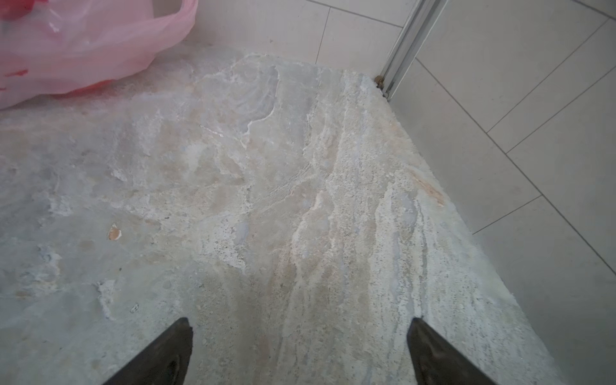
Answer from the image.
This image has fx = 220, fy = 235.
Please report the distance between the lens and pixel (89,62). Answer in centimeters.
18.9
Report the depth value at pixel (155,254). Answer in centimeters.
15.2
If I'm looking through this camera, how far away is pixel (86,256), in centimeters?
14.1
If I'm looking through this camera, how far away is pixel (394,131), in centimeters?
32.2
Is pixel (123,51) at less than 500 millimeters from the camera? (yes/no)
yes
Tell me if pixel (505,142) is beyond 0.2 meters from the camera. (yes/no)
yes
